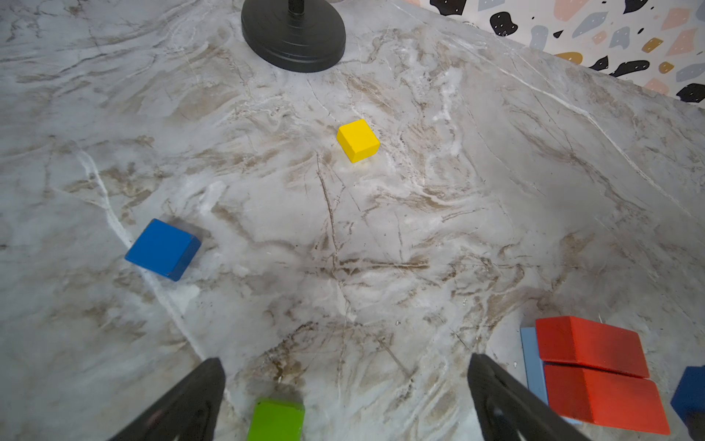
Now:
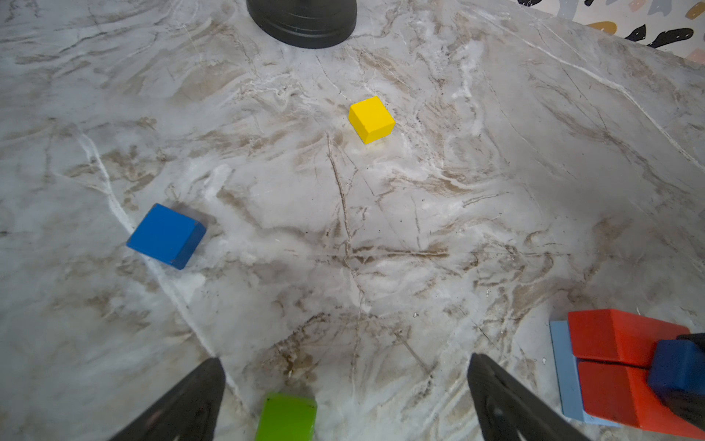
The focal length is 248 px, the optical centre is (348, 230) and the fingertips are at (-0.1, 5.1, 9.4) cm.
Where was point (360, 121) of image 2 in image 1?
[347, 142]
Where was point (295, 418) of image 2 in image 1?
[285, 421]
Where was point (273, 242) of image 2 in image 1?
[265, 255]
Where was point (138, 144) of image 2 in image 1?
[136, 161]
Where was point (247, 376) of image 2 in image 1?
[238, 382]
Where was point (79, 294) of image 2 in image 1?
[76, 306]
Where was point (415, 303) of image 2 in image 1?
[397, 311]
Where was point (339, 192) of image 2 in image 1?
[328, 207]
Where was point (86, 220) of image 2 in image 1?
[85, 234]
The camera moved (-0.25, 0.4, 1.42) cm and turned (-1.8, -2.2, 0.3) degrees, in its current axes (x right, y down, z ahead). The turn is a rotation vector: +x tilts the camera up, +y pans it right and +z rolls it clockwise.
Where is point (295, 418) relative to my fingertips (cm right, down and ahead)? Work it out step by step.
Match in image 1: (285, 421)
Lens distortion: small, but non-square pixels can throw off triangulation
Estimated depth ≈ 13.5 cm
Right of the camera ≈ -2.9 cm
Down from the camera ≈ 9.5 cm
From the fingertips = (right, down, depth) − fingertips = (-2.9, 9.5, 13.5) − (-0.1, 5.1, 9.4) = (-2.8, 4.4, 4.1) cm
Would the fingertips close on that exact spot? no
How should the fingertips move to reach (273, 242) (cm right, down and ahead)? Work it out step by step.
Match in image 1: (265, 255)
Lens distortion: small
With the camera's turn undone = (265, 255) rotated by (1.8, 2.2, -0.3) degrees = (276, 247)
Disparity in y = 247 − 242 = 5 px, too small to triangulate
Estimated depth ≈ 18.0 cm
Right of the camera = (x − centre x) × depth ÷ focal length = (273 − 348) × 18.0 ÷ 248 = -5.4 cm
Down from the camera = (y − centre y) × depth ÷ focal length = (242 − 230) × 18.0 ÷ 248 = 0.9 cm
From the fingertips = (right, down, depth) − fingertips = (-5.4, 0.9, 18.0) − (-0.1, 5.1, 9.4) = (-5.3, -4.2, 8.6) cm
Would the fingertips close on that exact spot? no
